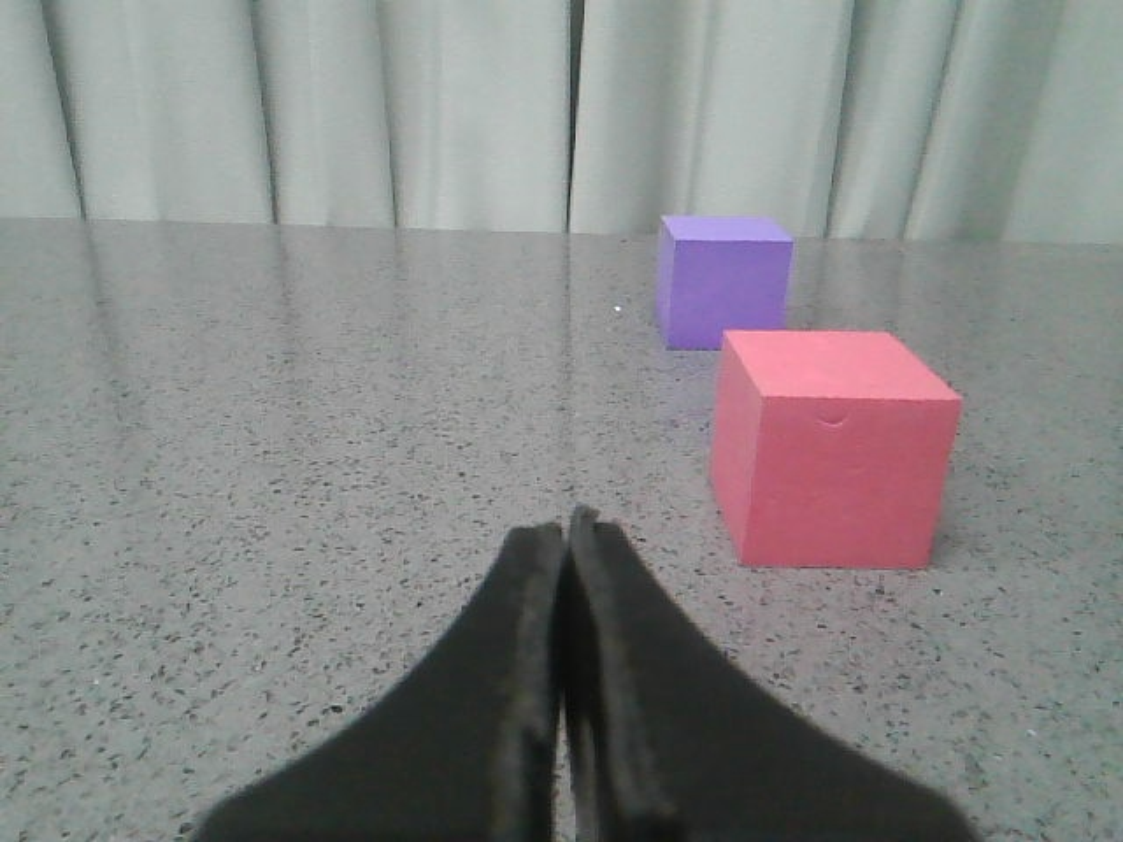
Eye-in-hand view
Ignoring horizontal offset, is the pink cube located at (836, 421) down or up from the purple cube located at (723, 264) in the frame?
Down.
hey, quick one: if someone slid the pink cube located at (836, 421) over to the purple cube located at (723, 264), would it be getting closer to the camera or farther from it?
Farther.
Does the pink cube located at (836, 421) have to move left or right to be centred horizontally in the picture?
Left.
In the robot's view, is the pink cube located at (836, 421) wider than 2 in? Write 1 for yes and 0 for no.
1
